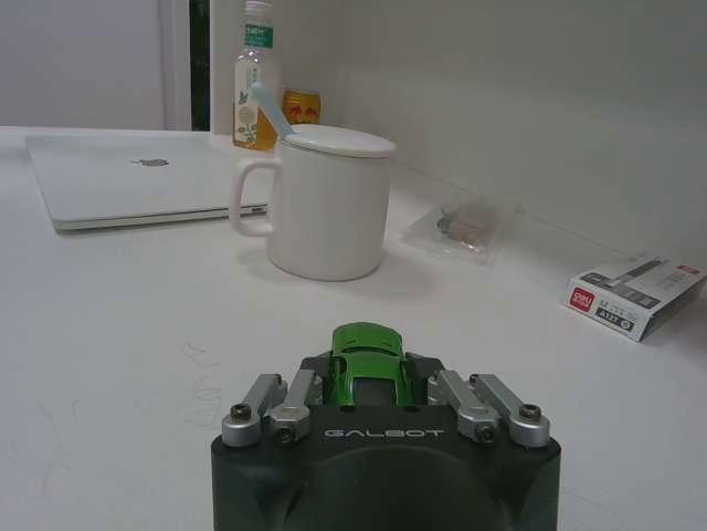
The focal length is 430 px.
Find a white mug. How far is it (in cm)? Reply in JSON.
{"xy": [328, 201], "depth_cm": 28.9}
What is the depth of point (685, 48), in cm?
38.9
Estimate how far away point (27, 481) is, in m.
0.152
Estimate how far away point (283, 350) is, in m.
0.237
